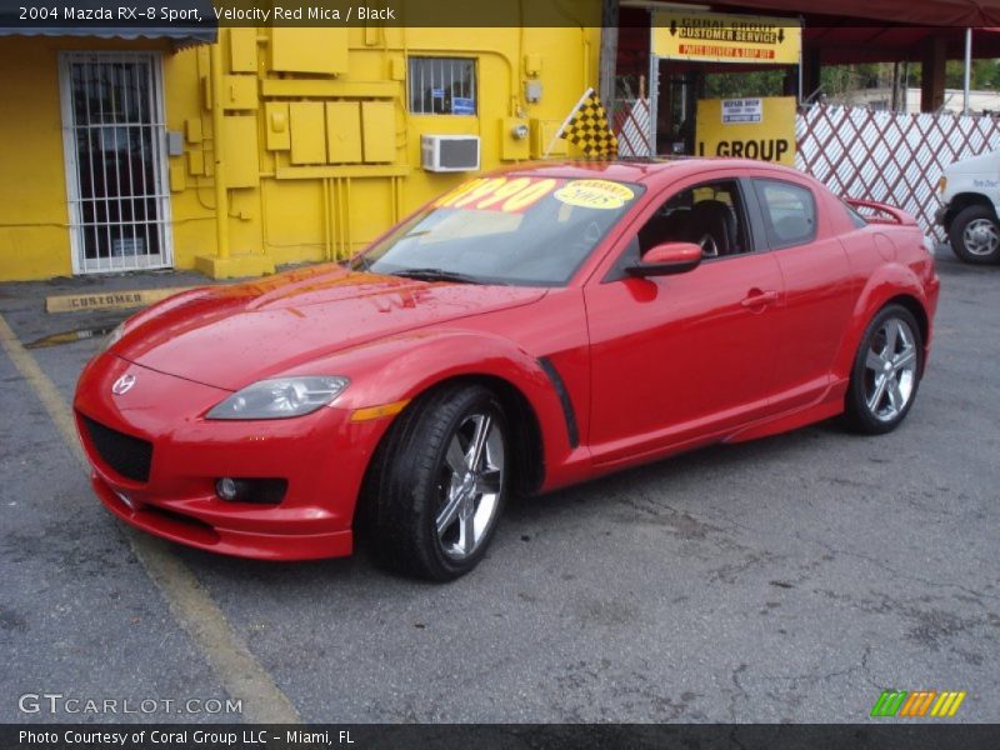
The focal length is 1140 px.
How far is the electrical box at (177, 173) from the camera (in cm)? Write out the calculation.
Edge pixels: (176, 158), (178, 192)
Actual size ~ 34.1 cm
Size in pixels = sqrt((178 - 176)**2 + (192 - 158)**2) = 34 px
Distance = focal length * actual size / size in pixels = 1140 * 34.1 / 34 = 1143.4 cm
